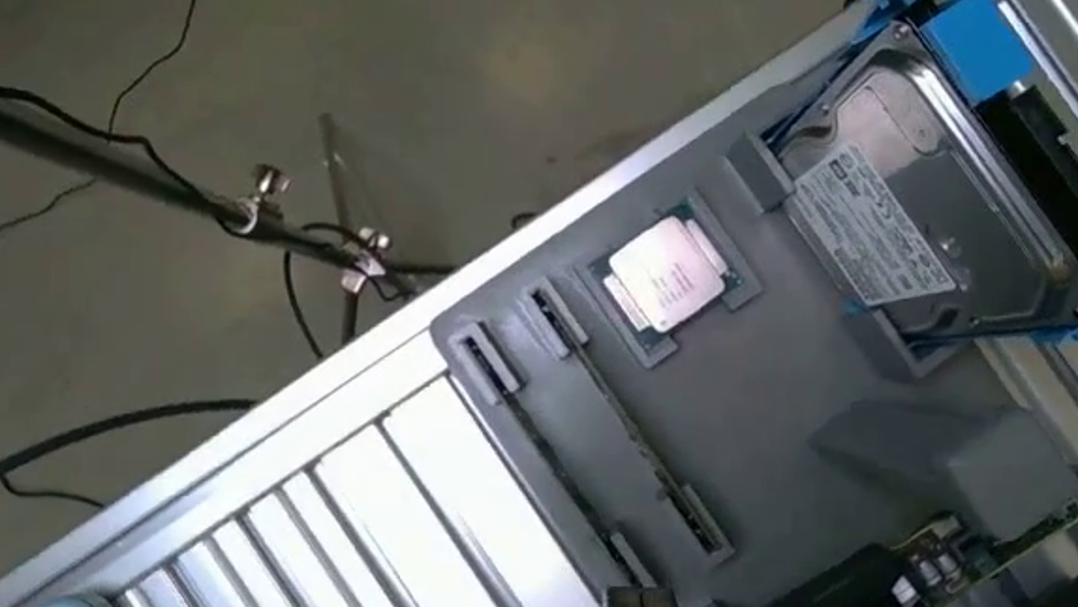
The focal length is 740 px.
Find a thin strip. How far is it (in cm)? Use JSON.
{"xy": [628, 421], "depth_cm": 32.3}
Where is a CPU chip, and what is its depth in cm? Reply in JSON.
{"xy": [667, 269], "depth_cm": 32.9}
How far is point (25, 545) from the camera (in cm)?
118.6
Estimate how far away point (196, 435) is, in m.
1.20
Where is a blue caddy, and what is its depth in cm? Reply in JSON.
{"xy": [979, 46], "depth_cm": 19.2}
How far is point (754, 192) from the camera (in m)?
0.34
